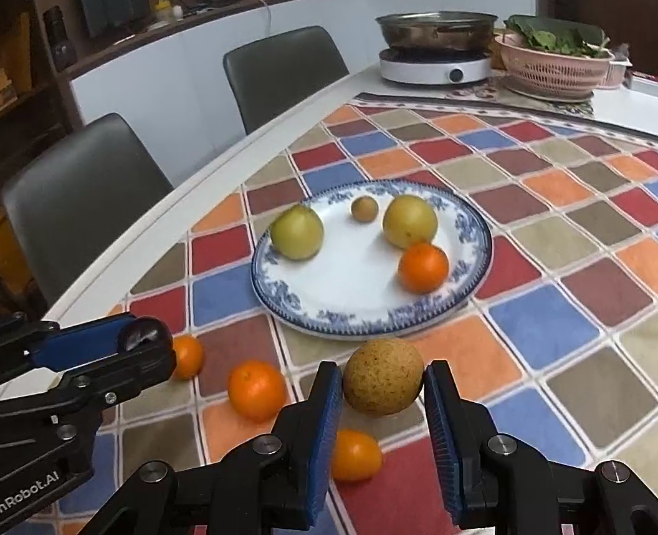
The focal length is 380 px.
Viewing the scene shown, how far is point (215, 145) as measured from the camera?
3.874 ft

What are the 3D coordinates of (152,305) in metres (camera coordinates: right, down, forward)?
(-0.179, 0.037, 0.360)

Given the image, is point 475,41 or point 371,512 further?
point 475,41

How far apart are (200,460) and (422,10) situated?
200.6cm

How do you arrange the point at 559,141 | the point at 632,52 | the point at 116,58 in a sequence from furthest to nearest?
the point at 632,52 > the point at 116,58 > the point at 559,141

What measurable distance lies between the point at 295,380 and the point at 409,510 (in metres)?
0.121

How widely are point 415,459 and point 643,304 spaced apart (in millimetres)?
230

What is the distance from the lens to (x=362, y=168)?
481mm

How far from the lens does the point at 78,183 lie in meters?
0.710

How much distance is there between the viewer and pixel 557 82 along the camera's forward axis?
0.541m

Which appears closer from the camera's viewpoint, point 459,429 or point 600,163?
point 459,429

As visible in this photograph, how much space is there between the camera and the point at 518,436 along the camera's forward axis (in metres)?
0.199

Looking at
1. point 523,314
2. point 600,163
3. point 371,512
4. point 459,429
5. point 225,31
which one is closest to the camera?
point 459,429

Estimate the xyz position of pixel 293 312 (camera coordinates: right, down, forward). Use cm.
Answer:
(-2.8, 3.5, 29.8)

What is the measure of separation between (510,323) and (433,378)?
7.60 inches

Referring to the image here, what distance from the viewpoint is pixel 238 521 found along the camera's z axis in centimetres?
5.5

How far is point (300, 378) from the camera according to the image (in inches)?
10.53

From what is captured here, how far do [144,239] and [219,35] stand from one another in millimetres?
930

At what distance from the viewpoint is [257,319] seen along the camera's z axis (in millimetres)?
318

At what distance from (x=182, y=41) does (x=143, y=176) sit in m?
0.478

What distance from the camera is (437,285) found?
283 millimetres

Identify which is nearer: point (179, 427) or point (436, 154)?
point (179, 427)

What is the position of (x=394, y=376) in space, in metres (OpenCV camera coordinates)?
(0.019, 0.033, 0.112)
